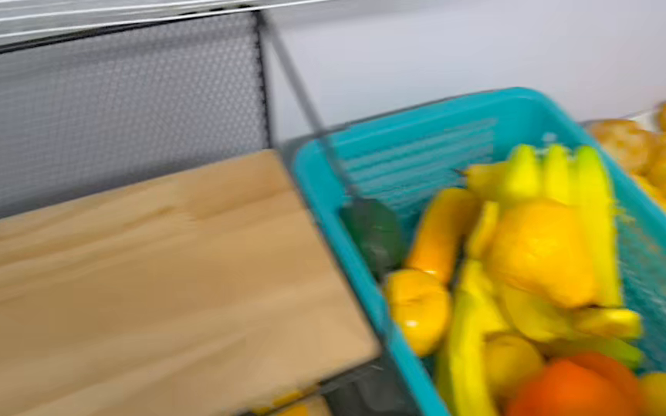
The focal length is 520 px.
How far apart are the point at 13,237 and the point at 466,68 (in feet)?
1.335

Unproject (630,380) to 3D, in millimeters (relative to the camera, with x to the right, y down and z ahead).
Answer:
(218, 119, 358)

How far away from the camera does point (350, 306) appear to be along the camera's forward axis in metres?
0.268

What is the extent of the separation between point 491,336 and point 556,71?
11.75 inches

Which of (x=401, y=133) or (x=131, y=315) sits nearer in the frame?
(x=131, y=315)

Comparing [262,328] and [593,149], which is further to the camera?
[593,149]

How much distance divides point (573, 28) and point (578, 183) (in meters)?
0.177

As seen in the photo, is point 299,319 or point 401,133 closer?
point 299,319

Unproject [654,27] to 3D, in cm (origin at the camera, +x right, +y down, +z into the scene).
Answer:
(34.4, -17.4, 57.4)

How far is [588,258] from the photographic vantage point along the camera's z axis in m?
0.356

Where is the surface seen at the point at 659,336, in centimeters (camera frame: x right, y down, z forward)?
(27.4, 10.2, 41.3)

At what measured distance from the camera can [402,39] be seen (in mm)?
479

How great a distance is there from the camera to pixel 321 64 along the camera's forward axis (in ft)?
1.528

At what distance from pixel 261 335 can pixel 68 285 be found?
10.3cm

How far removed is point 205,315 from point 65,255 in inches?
3.32

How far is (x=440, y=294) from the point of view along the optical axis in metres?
0.406

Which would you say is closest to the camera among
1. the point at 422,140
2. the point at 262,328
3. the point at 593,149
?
the point at 262,328

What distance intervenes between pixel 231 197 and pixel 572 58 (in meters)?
0.420

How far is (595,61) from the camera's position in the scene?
1.892 feet

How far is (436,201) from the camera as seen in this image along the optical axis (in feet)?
1.623

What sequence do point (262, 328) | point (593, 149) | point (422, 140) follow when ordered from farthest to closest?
point (422, 140) → point (593, 149) → point (262, 328)

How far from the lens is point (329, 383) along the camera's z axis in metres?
0.248

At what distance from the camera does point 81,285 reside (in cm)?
26.8
